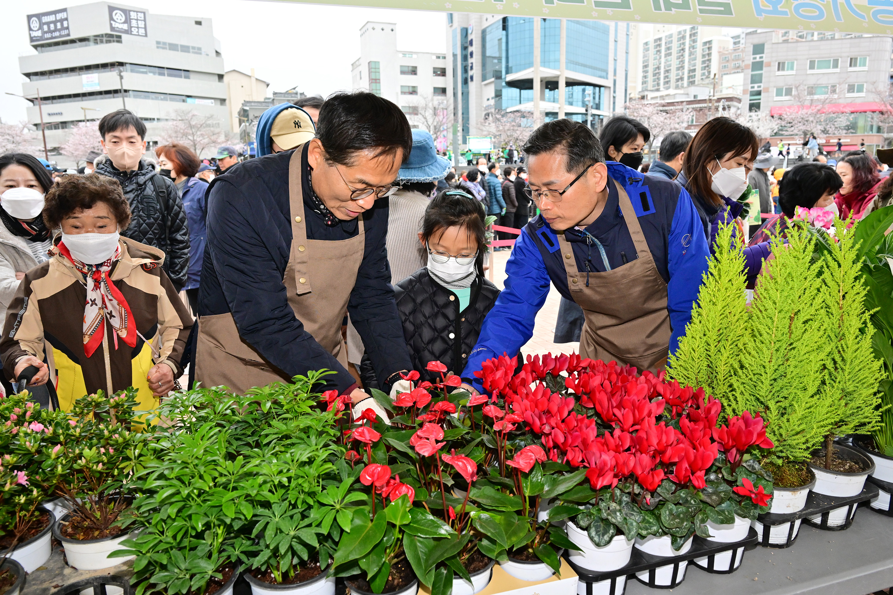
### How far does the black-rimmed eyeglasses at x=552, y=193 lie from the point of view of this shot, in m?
1.60

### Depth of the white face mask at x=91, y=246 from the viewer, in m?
1.82

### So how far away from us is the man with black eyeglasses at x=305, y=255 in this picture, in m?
1.50

